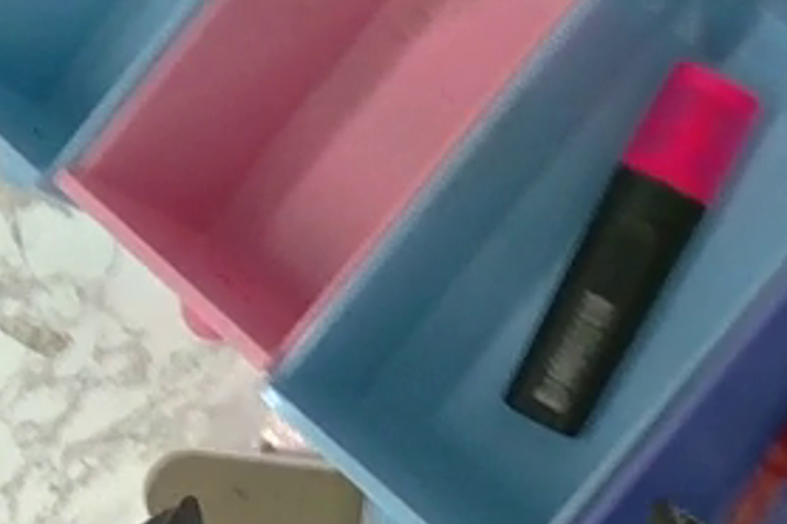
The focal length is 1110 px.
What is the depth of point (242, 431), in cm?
33.7
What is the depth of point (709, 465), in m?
0.302
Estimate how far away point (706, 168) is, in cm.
29.6
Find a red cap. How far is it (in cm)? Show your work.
Pixel: (689, 140)
Edges: (666, 183), (721, 74)
Span in the image = √((721 - 666)² + (183 - 74)²) = 122 px
Physical span ≈ 3.2 cm
Depth = focal length · physical span / span in the image = 1110 · 3.2 / 122 = 29.1 cm
